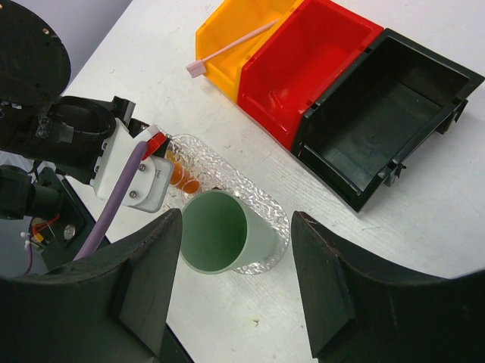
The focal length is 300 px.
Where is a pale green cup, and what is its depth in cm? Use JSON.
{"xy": [226, 237], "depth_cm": 40.4}
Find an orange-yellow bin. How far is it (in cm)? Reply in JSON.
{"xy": [236, 18], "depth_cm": 48.8}
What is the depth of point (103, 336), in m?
0.067
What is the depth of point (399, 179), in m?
0.370
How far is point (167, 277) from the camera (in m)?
0.122
